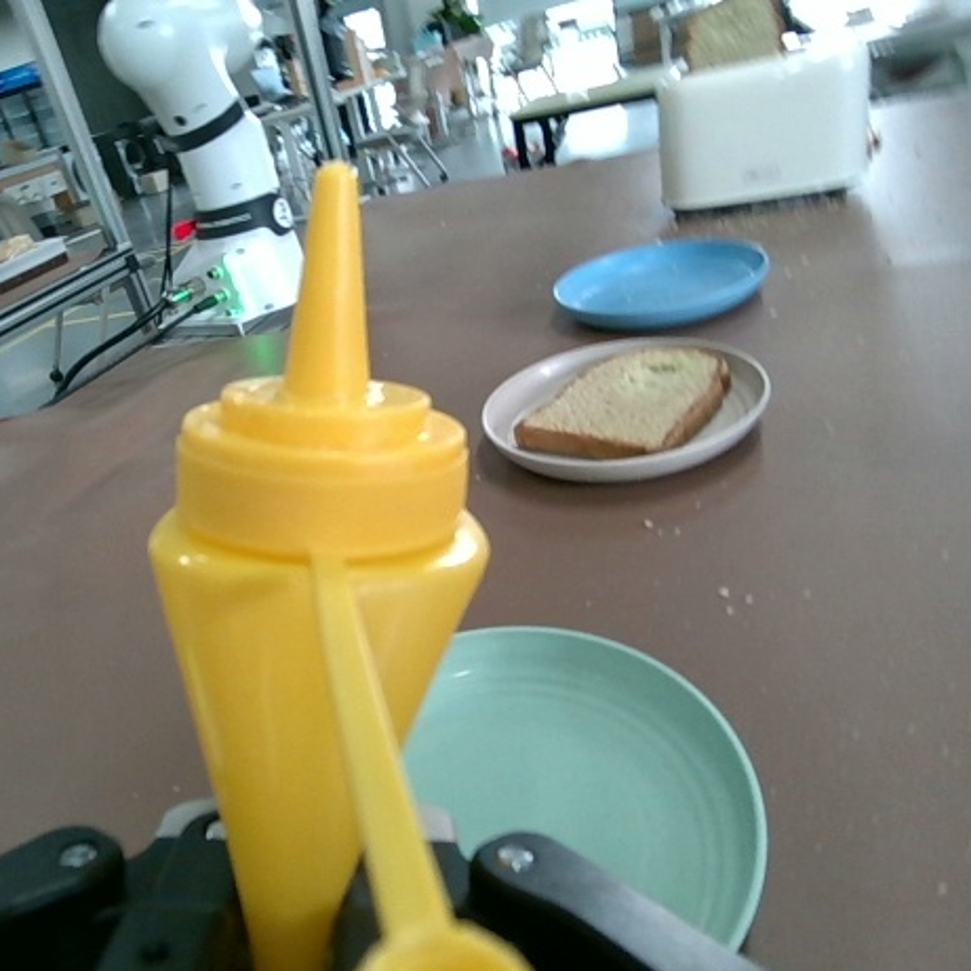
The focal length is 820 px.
[request] Pushing a blind up over this picture from the bottom, which disappears first: the bottle located at column 325, row 460 or the toaster?
[reply] the bottle
[request] Suppose the robot is aiming for the toaster but is positioned above the bottle located at column 325, row 460 by mistake. To fix this, should it move left or right?
[reply] right
[request] From the camera's view, a person staring at the bottle located at column 325, row 460 hears 'look at the toaster'. Which way do they turn, right or left?
[reply] right
[request] If pixel size alone were used to judge real size, would that method overestimate or underestimate the toaster relative to the bottle located at column 325, row 460?
[reply] underestimate
[request] Scanning the photo from top to bottom, which of the toaster or the bottle located at column 325, row 460 would you reach last?
[reply] the bottle
[request] Moving straight at a fixed speed, which of the bottle located at column 325, row 460 or the toaster would take the camera more seconds to touch?
[reply] the toaster
